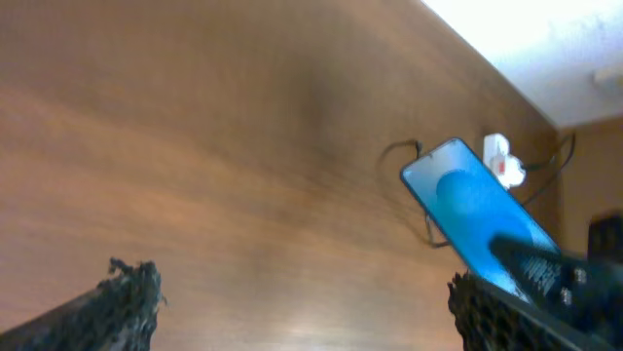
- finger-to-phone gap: 26.3 centimeters
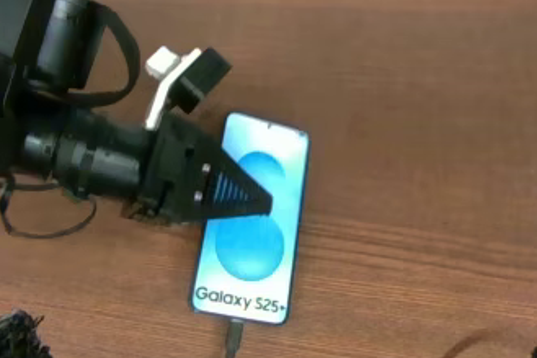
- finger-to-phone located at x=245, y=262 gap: 31.2 centimeters
